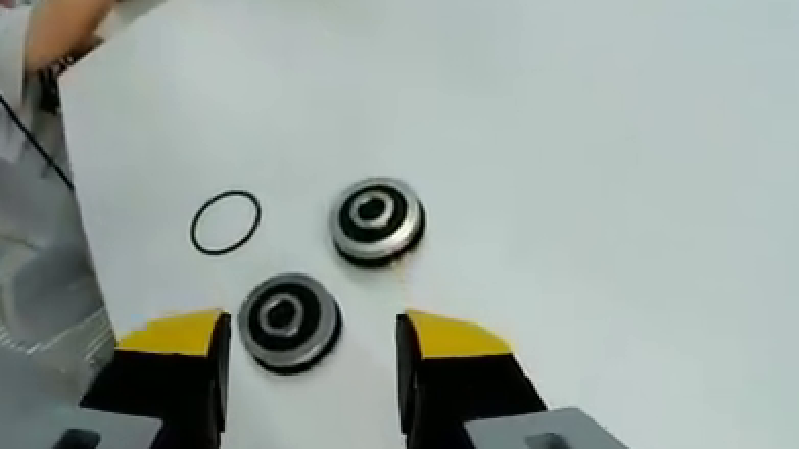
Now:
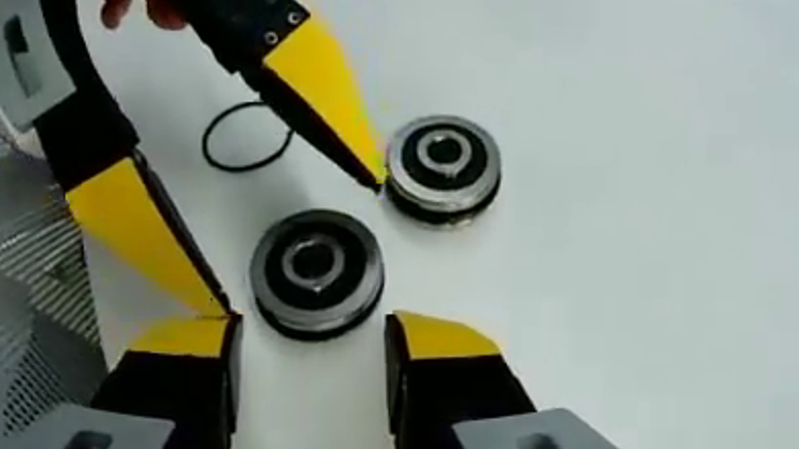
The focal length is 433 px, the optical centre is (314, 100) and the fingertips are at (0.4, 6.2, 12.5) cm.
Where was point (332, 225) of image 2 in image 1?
[292, 285]
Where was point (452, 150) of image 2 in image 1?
[378, 207]
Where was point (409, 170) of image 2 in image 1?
[346, 230]
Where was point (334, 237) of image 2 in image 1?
[294, 294]
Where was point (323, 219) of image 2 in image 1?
[286, 281]
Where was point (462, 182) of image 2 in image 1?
[390, 231]
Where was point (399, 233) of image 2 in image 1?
[348, 279]
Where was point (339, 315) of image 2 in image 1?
[307, 352]
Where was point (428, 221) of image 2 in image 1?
[368, 266]
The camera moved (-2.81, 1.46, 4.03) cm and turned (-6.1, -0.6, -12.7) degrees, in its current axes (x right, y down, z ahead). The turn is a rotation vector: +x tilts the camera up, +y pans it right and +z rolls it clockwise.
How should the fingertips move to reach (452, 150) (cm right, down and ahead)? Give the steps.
Same point in image 1: (378, 207)
Lens distortion: small
Corrected for the turn = (378, 207) rotated by (6.1, 0.6, 12.7) degrees = (362, 171)
Parallax in x = 362 - 452 = -90 px
Pixels from centre = 362 - 314 = 48 px
Depth = (focal length * move right - pixels from centre * move ahead) / parallax = (433 * (-2.81) - 48 * 4.03) / (-90) = (-1216.73 - 193.44) / (-90) = -1410.17 / (-90) = 15.7 cm
Right of the camera: about 5.2 cm
Down from the camera: about 1.9 cm
From the fingertips = (right, down, depth) - fingertips = (5.2, 1.9, 15.7) - (0.4, 6.2, 12.5) = (4.8, -4.3, 3.2) cm
Would closing now pinch that exact spot? no
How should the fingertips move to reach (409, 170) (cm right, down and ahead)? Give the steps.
Same point in image 1: (346, 230)
Lens distortion: small
Corrected for the turn = (346, 230) rotated by (6.1, 0.6, 12.7) degrees = (326, 186)
Parallax in x = 326 - 409 = -83 px
Pixels from centre = 326 - 314 = 12 px
Depth = (focal length * move right - pixels from centre * move ahead) / parallax = (433 * (-2.81) - 12 * 4.03) / (-83) = (-1216.73 - 48.36) / (-83) = -1265.09 / (-83) = 15.2 cm
Right of the camera = (x - centre x) * depth / focal length = (409 - 314) * 15.2 / 433 = 3.3 cm
Down from the camera = (y - centre y) * depth / focal length = (170 - 100) * 15.2 / 433 = 2.5 cm
From the fingertips = (right, down, depth) - fingertips = (3.3, 2.5, 15.2) - (0.4, 6.2, 12.5) = (2.9, -3.7, 2.7) cm
Would closing now pinch that exact spot? no
